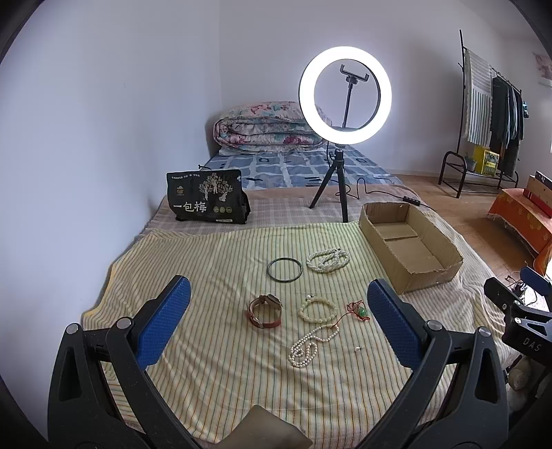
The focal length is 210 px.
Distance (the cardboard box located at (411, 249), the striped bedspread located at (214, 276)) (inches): 17.9
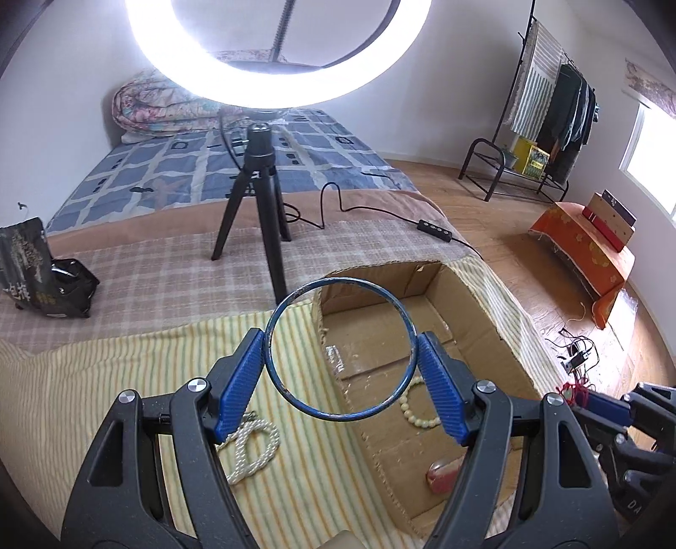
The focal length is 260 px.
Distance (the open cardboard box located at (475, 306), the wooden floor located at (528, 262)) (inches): 47.2
